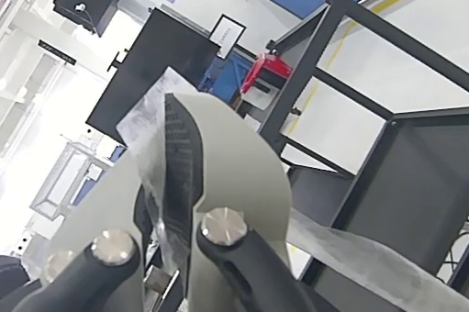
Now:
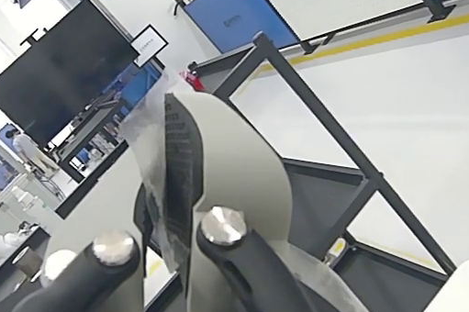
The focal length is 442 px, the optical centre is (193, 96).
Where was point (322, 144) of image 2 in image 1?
[438, 87]
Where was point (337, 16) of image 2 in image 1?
out of view
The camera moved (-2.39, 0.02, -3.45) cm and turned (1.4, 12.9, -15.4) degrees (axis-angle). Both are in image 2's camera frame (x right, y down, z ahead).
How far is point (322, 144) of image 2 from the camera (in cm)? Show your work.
Same point in image 1: (438, 87)
Lens distortion: small
With the camera's turn undone = (438, 87) rotated by (-1.4, -12.9, 15.4) degrees = (315, 145)
Disparity in x = 315 - 322 = -7 px, too small to triangulate
Depth ≈ 240.2 cm
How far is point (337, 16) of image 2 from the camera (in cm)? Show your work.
Same point in image 1: out of view, so can't triangulate
Depth ≈ 327.8 cm
